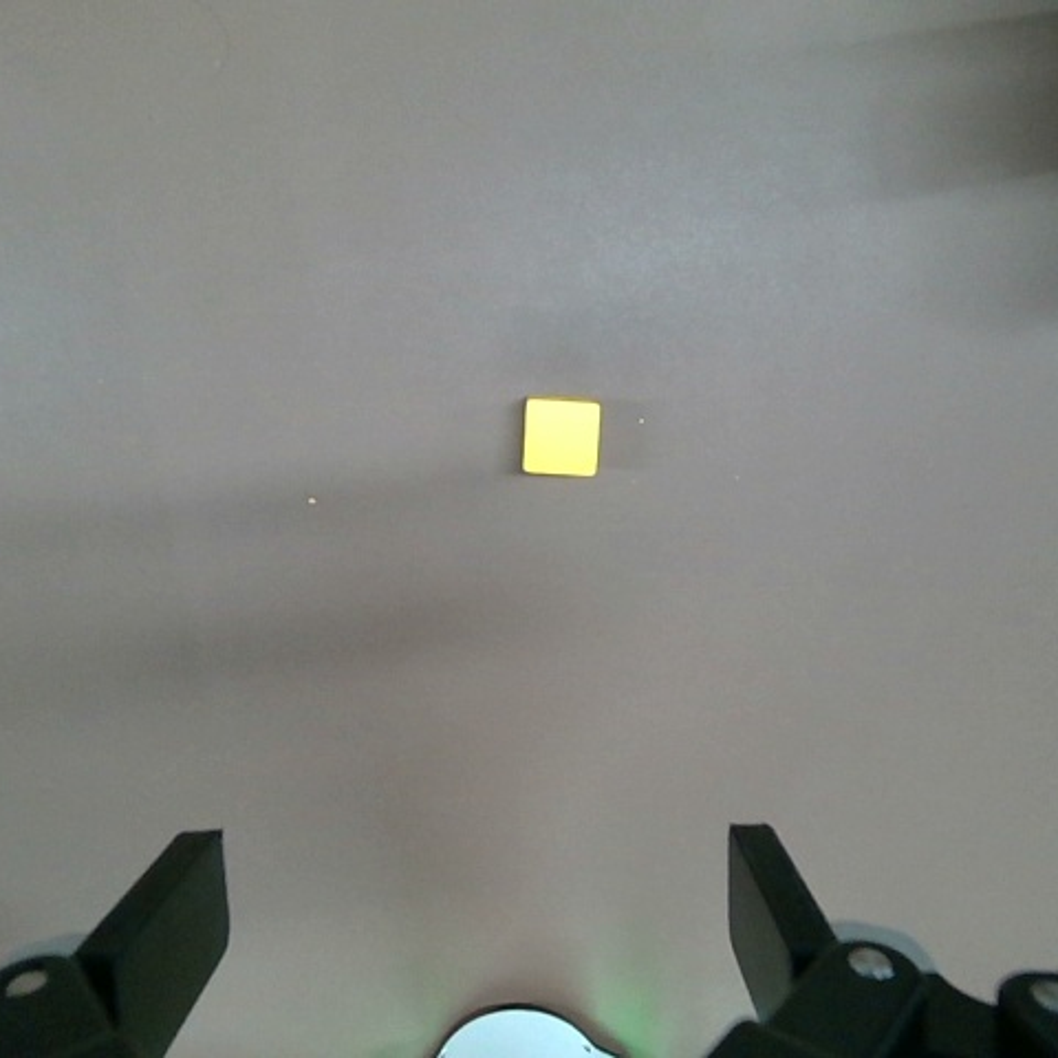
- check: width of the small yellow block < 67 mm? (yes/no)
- yes
